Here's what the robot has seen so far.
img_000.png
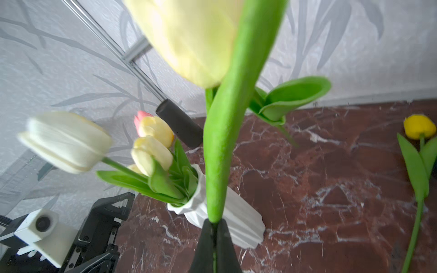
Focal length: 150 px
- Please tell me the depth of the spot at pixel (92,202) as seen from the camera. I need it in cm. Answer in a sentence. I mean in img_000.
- It's 68.2 cm away.
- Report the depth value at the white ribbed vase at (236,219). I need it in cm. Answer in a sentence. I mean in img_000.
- That's 26.9 cm.
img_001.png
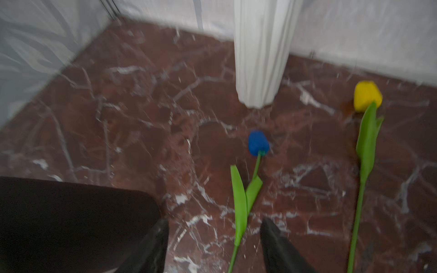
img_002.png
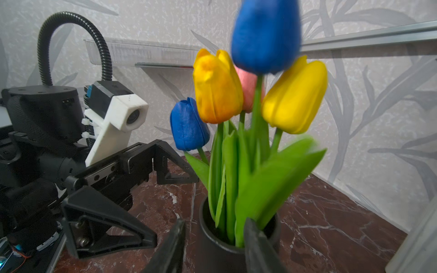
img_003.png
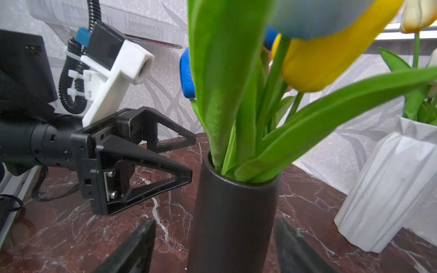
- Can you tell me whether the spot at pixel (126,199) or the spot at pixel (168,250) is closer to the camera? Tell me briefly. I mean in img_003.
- Should be the spot at pixel (126,199).
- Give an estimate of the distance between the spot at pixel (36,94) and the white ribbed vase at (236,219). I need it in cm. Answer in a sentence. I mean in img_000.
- It comes to 78.6 cm.
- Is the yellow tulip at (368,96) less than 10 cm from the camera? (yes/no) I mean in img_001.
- no
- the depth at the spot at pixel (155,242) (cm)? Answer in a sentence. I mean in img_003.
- It's roughly 27.9 cm from the lens.
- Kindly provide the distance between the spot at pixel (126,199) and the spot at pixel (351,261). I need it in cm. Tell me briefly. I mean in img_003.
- Best guess: 39.8 cm.
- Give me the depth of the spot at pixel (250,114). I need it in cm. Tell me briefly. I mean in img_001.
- Somewhere near 30.7 cm.
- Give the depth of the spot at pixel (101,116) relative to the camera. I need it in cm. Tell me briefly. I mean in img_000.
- Approximately 69.6 cm.
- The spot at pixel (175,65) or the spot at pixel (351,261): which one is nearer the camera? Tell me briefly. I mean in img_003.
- Going with the spot at pixel (351,261).
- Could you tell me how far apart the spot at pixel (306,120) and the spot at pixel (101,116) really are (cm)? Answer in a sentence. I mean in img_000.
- That's roughly 81.5 cm.
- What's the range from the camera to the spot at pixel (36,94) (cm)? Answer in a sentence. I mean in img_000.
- The depth is 55.3 cm.
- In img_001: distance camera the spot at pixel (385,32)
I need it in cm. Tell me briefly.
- Maybe 28.1 cm.
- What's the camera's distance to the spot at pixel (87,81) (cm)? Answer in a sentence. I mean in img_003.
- I'd estimate 14.9 cm.
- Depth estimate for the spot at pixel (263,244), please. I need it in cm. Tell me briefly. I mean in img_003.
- Approximately 12.6 cm.
